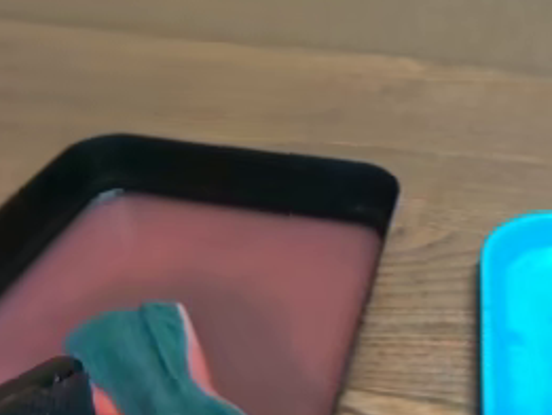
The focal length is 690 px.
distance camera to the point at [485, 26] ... 58 centimeters.
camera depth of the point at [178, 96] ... 56 centimeters.
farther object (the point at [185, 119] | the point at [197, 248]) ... The point at [185, 119].
